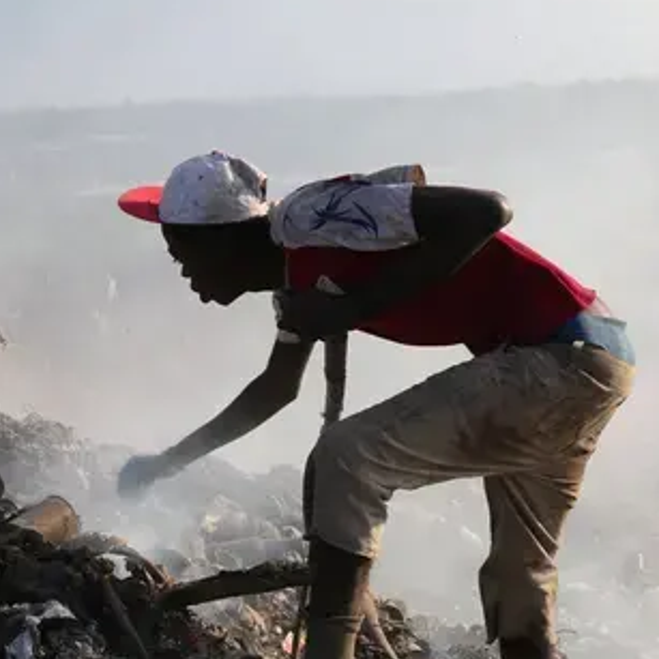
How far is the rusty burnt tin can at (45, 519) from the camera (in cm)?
352.7
